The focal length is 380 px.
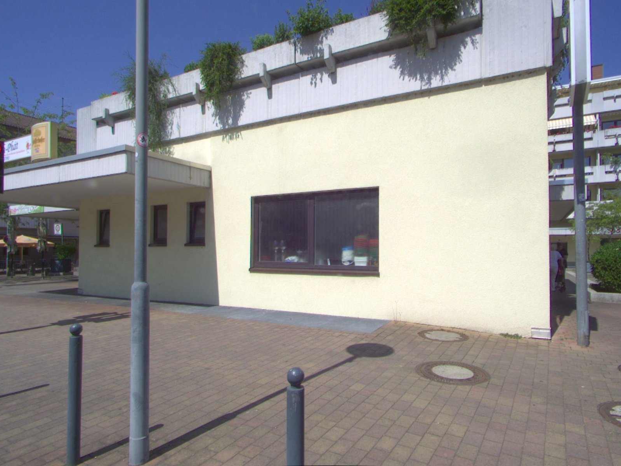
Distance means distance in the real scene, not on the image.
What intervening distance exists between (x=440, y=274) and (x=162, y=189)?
691 centimetres

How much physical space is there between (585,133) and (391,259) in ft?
11.0

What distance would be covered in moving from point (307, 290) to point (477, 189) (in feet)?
11.8

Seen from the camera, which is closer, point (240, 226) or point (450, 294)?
point (450, 294)

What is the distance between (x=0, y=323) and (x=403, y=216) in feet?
24.3

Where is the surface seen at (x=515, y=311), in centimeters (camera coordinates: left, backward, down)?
(-312, -566, 115)

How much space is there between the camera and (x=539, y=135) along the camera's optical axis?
18.4ft

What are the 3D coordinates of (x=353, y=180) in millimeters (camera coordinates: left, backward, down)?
(-808, -7111, -943)

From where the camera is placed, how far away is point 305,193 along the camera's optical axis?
7707mm

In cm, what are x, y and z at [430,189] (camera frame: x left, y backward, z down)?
(-204, -639, -70)

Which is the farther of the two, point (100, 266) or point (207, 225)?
point (100, 266)

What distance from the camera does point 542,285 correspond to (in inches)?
216

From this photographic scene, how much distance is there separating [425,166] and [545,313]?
287cm

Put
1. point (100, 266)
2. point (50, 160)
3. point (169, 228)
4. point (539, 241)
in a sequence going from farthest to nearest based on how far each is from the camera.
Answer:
point (100, 266) → point (169, 228) → point (50, 160) → point (539, 241)

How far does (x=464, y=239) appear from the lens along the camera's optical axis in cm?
609

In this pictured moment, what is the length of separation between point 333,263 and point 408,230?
1.66m

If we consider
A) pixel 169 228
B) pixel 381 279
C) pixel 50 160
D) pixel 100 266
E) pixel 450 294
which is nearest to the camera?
pixel 450 294

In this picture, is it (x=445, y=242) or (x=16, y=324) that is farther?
(x=16, y=324)

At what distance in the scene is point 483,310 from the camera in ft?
19.3

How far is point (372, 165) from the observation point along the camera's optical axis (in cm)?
695

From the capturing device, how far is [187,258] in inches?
353

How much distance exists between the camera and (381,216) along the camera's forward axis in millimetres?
6788

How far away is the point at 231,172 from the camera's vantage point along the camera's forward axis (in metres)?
8.69
